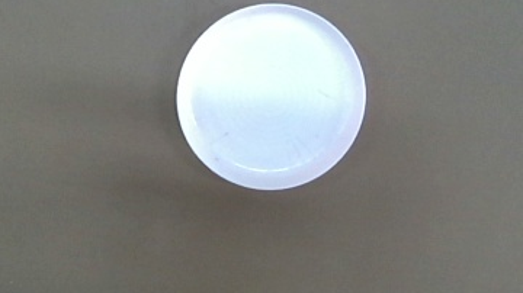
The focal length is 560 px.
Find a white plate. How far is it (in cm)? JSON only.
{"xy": [270, 96], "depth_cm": 56.2}
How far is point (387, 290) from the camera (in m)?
0.607
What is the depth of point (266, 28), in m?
0.547
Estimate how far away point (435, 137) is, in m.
0.577
